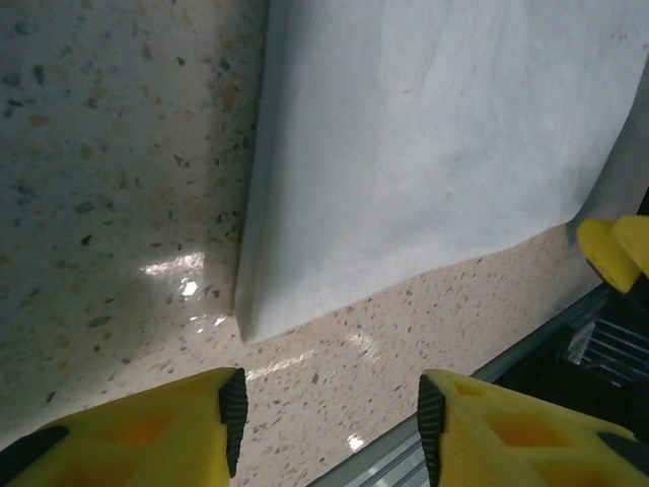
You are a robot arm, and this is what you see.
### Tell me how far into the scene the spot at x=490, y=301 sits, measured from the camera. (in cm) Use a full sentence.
The depth of the spot at x=490, y=301 is 26.3 centimeters.

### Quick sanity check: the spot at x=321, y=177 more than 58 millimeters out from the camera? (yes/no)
yes

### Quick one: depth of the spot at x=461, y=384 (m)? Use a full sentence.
The spot at x=461, y=384 sits 0.080 meters from the camera.

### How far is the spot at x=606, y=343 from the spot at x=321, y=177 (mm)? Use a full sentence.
The 3D distance between the spot at x=606, y=343 and the spot at x=321, y=177 comes to 731 millimeters.

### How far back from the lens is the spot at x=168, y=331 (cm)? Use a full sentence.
From the viewpoint of this photo, the spot at x=168, y=331 is 10.2 centimeters away.

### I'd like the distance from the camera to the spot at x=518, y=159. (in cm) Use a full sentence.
Measured from the camera, the spot at x=518, y=159 is 19.1 centimeters away.

